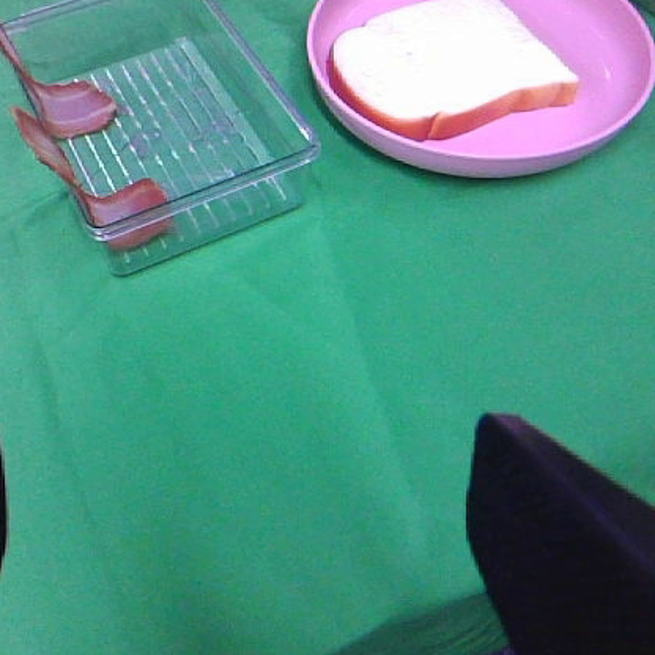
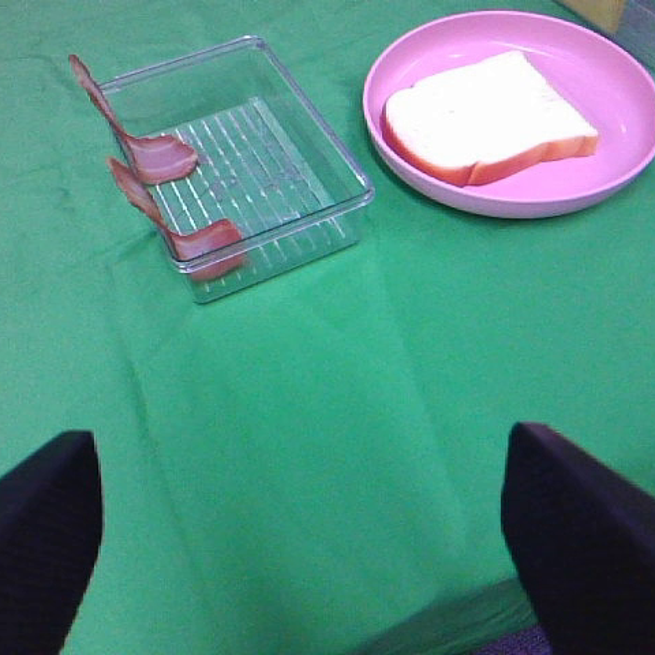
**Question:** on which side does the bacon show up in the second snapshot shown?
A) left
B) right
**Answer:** A) left

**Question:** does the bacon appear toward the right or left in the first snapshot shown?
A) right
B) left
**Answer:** B) left

